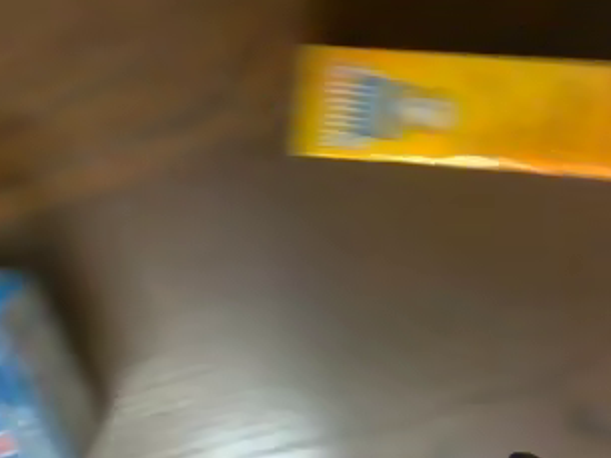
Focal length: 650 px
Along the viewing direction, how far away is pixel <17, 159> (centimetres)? Approximately 30.4 cm.
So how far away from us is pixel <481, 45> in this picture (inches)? Roughly 11.9 in.
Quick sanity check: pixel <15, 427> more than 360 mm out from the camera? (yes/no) No.
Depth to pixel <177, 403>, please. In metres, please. 0.333 m.
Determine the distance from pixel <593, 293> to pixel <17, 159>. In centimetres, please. Somewhere around 28.0 cm.
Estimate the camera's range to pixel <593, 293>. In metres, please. Close to 0.326 m.
